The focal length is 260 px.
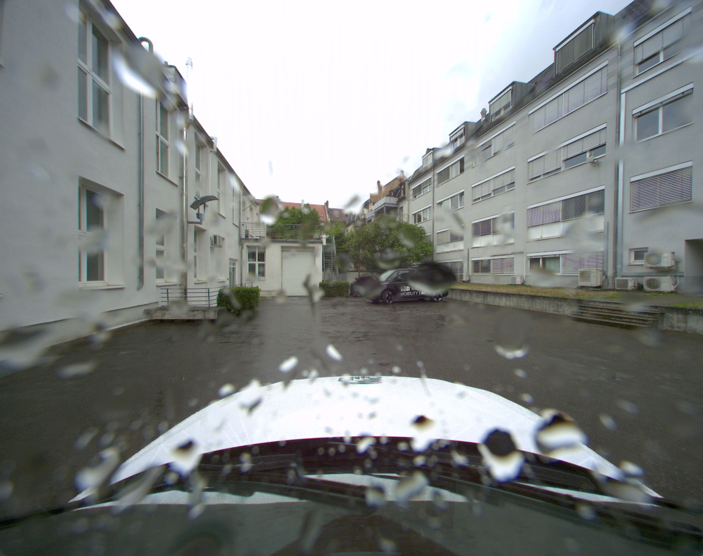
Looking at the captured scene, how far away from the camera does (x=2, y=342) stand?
4.22 meters

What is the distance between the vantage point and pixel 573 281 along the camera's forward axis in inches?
574

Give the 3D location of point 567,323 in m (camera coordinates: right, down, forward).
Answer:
(6.43, 1.41, 8.01)

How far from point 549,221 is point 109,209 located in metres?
20.3

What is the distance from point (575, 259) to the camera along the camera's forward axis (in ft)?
47.7

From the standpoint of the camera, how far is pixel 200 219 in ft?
38.4

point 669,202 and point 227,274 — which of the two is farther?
point 227,274

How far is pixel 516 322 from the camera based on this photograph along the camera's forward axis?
832 cm

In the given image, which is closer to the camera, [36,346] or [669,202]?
[36,346]

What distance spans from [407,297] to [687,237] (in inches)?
449

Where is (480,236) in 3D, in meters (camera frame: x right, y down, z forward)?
(10.16, -3.26, 21.55)

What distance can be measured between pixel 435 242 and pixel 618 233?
51.1 feet

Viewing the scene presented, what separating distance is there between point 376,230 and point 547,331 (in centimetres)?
2058

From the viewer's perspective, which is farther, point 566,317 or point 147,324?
point 566,317

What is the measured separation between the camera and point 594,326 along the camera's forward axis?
24.9 ft

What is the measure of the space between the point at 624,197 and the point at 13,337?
20535mm

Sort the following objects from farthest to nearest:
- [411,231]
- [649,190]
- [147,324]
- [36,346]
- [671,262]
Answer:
[411,231] > [649,190] > [671,262] > [147,324] > [36,346]

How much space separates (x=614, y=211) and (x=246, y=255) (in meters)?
21.2

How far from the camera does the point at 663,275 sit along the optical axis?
11115 mm

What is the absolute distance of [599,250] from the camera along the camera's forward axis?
529 inches

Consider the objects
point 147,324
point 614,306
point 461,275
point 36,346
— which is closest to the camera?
point 36,346

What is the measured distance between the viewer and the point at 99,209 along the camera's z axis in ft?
23.3

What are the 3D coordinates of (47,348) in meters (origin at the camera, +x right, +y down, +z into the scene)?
(-5.57, 1.29, 4.74)
